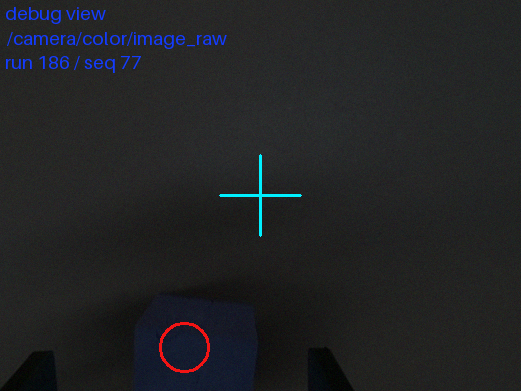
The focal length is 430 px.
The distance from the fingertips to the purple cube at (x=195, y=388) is 7.0 cm.
